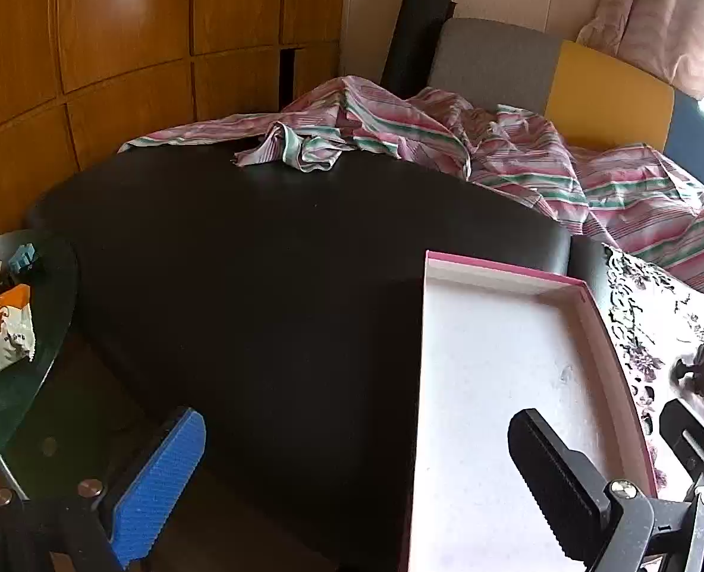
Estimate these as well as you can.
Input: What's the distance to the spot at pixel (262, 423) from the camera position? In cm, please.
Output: Estimated at 24.5 centimeters.
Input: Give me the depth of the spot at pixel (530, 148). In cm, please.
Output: Around 72.0 centimeters.
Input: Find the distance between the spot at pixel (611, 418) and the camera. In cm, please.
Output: Its depth is about 24.5 centimeters.
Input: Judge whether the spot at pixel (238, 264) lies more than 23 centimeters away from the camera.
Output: Yes
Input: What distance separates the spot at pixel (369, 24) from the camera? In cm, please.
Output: 122.1 centimeters.
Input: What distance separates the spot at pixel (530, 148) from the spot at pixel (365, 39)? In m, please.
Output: approx 0.958 meters
